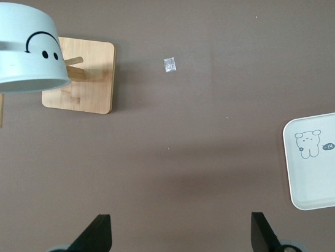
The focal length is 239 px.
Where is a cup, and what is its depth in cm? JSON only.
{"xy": [27, 49], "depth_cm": 26.3}
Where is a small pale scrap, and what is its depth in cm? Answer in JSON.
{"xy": [170, 65], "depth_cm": 53.2}
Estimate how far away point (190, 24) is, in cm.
52.0
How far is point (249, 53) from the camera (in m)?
0.52
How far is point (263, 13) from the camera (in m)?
0.51
